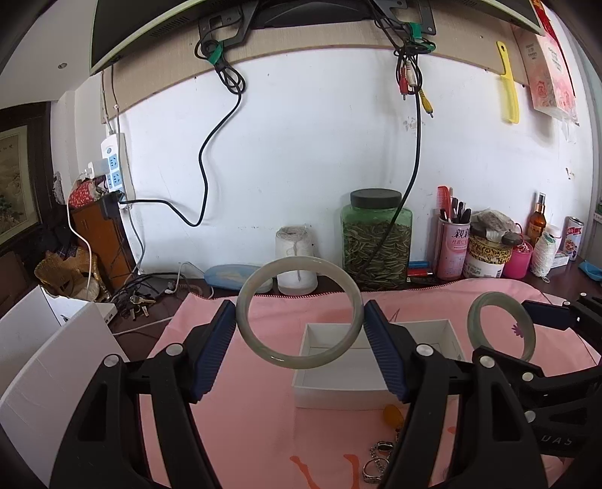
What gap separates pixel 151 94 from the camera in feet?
1.099

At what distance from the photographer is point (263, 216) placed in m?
0.434

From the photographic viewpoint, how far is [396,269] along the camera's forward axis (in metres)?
0.352

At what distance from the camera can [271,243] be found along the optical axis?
0.455 meters

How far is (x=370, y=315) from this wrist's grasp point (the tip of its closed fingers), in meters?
0.041

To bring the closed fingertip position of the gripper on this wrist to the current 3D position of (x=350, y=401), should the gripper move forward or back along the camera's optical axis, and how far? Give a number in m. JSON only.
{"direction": "forward", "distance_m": 0.057}

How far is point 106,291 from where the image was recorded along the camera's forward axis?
136.6 cm

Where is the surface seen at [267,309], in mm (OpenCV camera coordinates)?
(-49, 98, 348)

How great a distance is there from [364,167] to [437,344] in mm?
307

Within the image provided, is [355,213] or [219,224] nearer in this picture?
[355,213]

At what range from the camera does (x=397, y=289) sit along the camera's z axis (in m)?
0.369

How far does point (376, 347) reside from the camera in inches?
3.59

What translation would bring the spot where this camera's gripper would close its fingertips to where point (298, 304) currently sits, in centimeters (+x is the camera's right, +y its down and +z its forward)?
(-0.1, 5.1, 21.1)

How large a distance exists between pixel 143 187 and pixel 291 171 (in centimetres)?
34.7

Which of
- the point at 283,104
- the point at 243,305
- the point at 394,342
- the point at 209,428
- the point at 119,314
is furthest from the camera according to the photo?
the point at 119,314

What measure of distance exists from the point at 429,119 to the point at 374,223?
0.750 feet

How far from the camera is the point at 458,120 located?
310 mm

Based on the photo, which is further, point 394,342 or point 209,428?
point 209,428

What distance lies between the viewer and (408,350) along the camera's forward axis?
0.237ft

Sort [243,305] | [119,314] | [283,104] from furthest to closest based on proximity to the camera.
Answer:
[119,314] > [283,104] > [243,305]

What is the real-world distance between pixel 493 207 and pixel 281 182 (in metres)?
0.456

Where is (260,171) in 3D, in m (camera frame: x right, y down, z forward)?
(-0.069, -0.135, 0.399)

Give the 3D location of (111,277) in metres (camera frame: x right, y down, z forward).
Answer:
(-1.569, 0.256, 1.448)

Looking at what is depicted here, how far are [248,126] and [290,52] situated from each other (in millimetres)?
161

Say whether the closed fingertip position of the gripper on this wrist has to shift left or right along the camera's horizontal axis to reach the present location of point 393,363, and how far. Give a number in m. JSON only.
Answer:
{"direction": "right", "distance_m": 0.033}

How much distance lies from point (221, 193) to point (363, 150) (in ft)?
0.906
